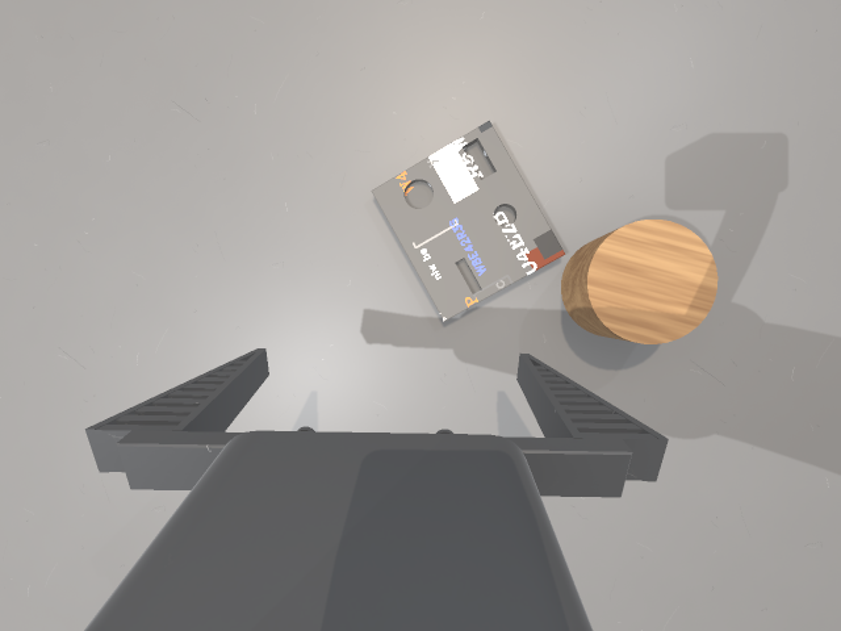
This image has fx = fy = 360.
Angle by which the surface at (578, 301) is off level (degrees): 90
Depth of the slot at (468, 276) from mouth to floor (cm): 0.4
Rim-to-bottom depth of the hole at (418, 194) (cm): 0.4
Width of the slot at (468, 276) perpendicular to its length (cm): 0.6
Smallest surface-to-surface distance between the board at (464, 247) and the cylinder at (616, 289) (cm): 0.5
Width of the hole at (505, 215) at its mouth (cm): 1.2
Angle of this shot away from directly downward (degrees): 4
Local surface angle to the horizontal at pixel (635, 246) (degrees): 0
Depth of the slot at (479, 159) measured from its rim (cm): 0.5
